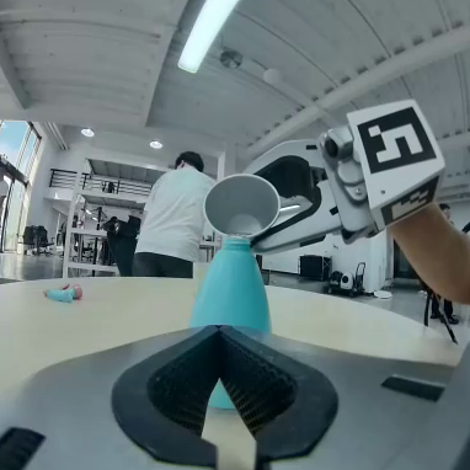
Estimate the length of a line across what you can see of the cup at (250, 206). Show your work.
Actual span ≈ 7.8 cm
Edges: (204, 206), (279, 206)
Span in the image = 279 - 204 = 75 px
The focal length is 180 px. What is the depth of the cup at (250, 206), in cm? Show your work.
Depth = focal length · actual span / span in the image = 180 · 7.8 / 75 = 18.7 cm
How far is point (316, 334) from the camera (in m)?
0.26
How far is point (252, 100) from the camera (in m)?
2.11
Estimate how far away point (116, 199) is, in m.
2.03
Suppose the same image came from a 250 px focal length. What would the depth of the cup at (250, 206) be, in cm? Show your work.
Depth = focal length · actual span / span in the image = 250 · 7.8 / 75 = 26.0 cm
